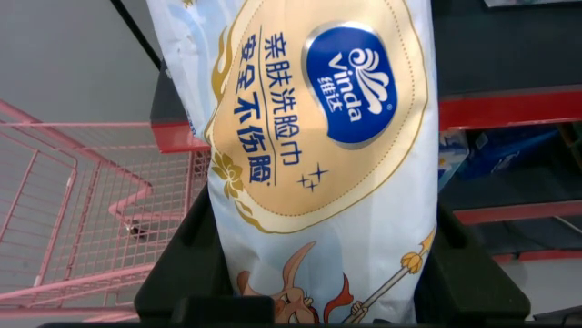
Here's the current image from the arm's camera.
What's the camera depth reading for pixel (499, 95)?
A: 952 mm B: 680 mm C: 347 mm D: 485 mm

C: 347 mm

Who is nearer to the camera, pixel (559, 87) or pixel (113, 102)?
A: pixel (559, 87) B: pixel (113, 102)

A: pixel (559, 87)

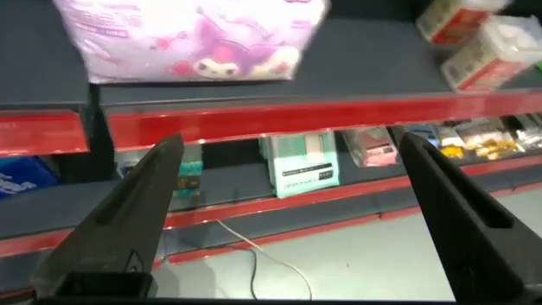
What's the camera depth reading for pixel (231, 42)?
A: 66 mm B: 237 mm C: 125 mm D: 35 mm

B: 237 mm

Who is nearer to the camera, pixel (406, 251) or pixel (497, 85)?
A: pixel (406, 251) B: pixel (497, 85)

B: pixel (497, 85)

